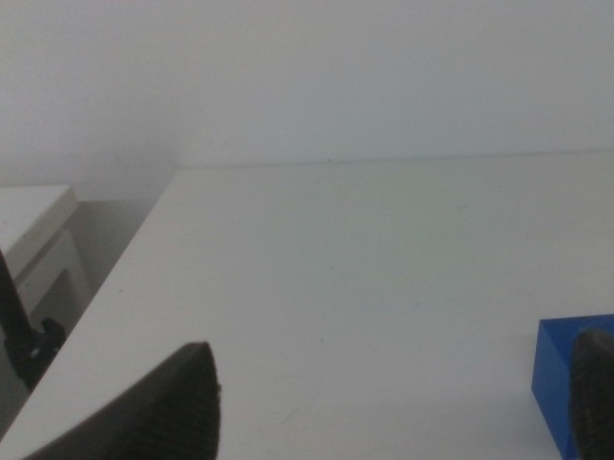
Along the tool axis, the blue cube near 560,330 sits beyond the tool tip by 162 millimetres.
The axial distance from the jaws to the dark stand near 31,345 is 282 millimetres.
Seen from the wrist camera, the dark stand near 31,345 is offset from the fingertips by 268 millimetres left.
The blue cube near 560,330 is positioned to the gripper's right.
